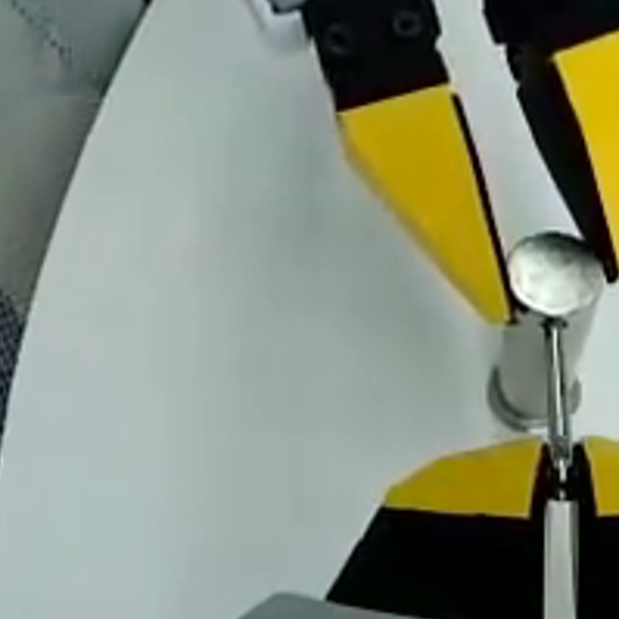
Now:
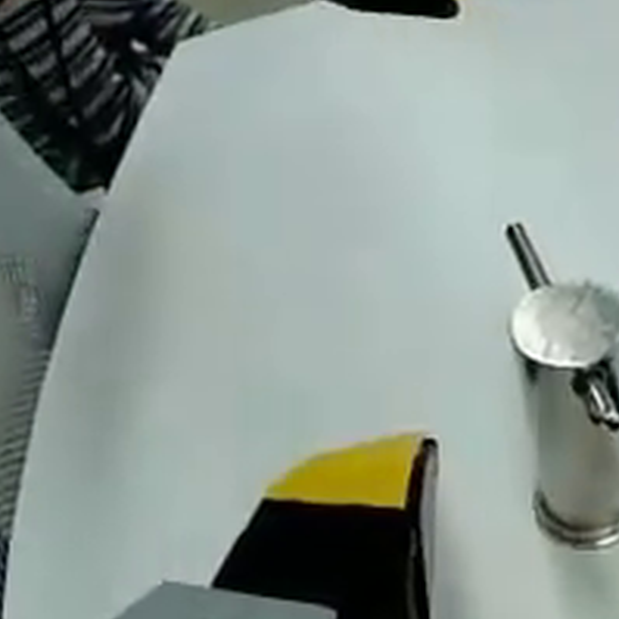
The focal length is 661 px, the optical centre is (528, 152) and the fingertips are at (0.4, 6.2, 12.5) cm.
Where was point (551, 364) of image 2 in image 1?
[530, 306]
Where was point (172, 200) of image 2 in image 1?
[220, 13]
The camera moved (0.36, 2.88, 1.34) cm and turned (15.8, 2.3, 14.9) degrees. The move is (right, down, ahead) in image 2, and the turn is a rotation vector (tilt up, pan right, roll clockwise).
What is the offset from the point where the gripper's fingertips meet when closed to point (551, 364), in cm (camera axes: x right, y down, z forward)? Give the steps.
Same point in image 1: (530, 306)
Lens distortion: small
Without the rotation = (530, 306) rotated by (-15.8, -2.3, -14.9) degrees = (572, 512)
Shift in y = 512 - 364 = 148 px
Pixels from centre = 512 - 152 = 360 px
Depth = (focal length * move down - pixels from centre * move ahead) / shift = (661 * 2.88 - 360 * 1.34) / 148 = (1903.68 - 482.4) / 148 = 1421.28 / 148 = 9.6 cm
Right of the camera = (x - centre x) * depth / focal length = (551 - 528) * 9.6 / 661 = 0.3 cm
Down from the camera = (y - centre y) * depth / focal length = (364 - 152) * 9.6 / 661 = 3.1 cm
From the fingertips = (right, down, depth) - fingertips = (0.3, 3.1, 9.6) - (0.4, 6.2, 12.5) = (-0.1, -3.1, -2.9) cm
Between the fingers? no
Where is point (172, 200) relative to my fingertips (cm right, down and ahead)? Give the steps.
Same point in image 1: (220, 13)
Lens distortion: too large to triangulate
Estimated depth ~ 27.2 cm
Right of the camera ~ -16.4 cm
Down from the camera ~ 2.2 cm
From the fingertips = (right, down, depth) - fingertips = (-16.4, 2.2, 27.2) - (0.4, 6.2, 12.5) = (-16.8, -4.0, 14.7) cm
Between the fingers? no
